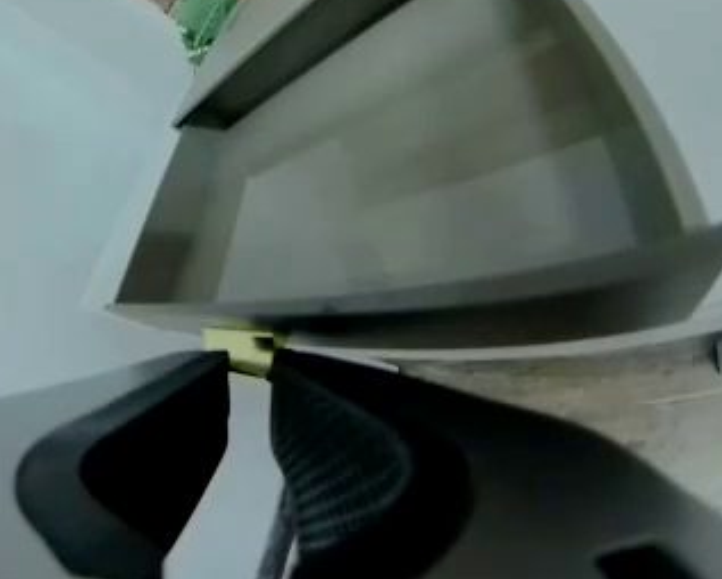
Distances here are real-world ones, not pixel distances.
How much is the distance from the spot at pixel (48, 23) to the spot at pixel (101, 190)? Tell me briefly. 34.5 cm or so.
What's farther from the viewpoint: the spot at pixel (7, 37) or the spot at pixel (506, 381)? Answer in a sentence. The spot at pixel (506, 381) is more distant.
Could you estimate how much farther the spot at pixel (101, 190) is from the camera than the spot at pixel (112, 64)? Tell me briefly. by 11.0 cm
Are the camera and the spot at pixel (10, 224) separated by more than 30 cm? Yes.
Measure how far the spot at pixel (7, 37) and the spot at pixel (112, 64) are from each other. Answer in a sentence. They're about 24.4 cm apart.
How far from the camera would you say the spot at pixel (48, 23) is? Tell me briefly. 30.5 cm or so.
